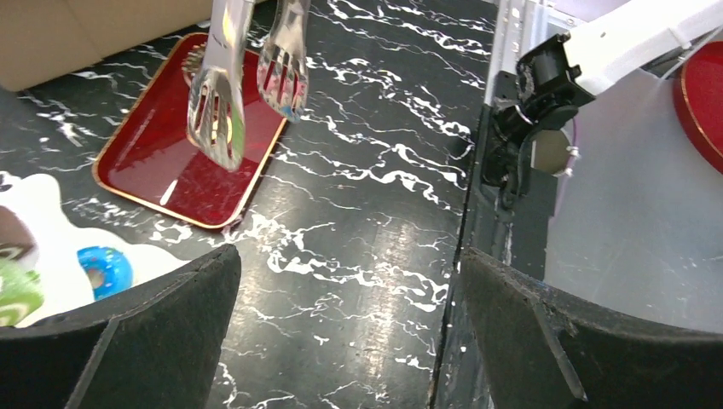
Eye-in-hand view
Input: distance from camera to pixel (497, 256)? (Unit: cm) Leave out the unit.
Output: 47.7
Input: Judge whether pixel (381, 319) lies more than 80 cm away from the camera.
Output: no
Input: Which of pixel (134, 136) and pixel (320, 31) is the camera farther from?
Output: pixel (320, 31)
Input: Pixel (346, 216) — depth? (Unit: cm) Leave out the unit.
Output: 45.7
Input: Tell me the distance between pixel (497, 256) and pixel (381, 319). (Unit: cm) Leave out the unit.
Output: 17.5
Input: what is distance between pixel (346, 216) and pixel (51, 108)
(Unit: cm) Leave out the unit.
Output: 37.4
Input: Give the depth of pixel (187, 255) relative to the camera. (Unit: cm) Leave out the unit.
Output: 40.9
